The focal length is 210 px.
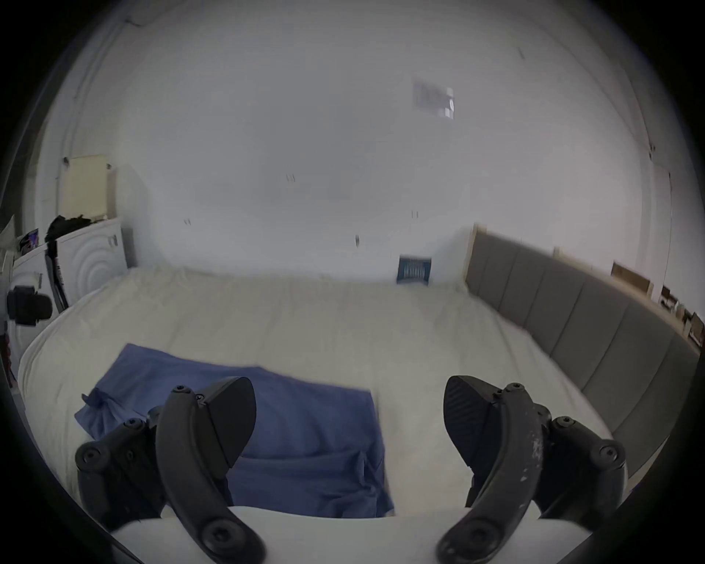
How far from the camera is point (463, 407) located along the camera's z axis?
7.7 centimetres

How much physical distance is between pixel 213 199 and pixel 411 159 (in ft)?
3.391

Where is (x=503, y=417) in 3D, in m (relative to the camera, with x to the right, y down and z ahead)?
(0.051, 0.045, 0.048)

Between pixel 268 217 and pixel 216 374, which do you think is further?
pixel 268 217

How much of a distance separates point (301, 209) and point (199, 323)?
0.676m

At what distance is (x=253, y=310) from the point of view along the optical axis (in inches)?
25.42

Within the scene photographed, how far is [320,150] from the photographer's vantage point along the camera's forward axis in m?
0.846

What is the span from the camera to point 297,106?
747 millimetres

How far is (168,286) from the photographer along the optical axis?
707 millimetres

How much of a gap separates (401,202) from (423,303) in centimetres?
49.9

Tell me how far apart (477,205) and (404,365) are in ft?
3.139

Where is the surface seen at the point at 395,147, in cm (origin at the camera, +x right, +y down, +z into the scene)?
(20.5, -64.3, 84.9)

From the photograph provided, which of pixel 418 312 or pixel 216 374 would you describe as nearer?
pixel 216 374

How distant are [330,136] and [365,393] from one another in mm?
1016

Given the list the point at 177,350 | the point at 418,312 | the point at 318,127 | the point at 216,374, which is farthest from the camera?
the point at 318,127

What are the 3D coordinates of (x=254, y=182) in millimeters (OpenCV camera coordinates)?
(-487, -494, 883)

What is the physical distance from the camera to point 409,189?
925 millimetres

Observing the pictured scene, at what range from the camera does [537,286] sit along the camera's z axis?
1.650 feet

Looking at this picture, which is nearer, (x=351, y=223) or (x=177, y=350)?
(x=177, y=350)

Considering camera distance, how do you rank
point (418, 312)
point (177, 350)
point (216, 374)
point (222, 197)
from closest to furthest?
point (216, 374) → point (177, 350) → point (418, 312) → point (222, 197)

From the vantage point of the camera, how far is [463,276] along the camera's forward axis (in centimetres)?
100.9

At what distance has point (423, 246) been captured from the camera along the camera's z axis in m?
1.031

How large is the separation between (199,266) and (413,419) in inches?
50.58
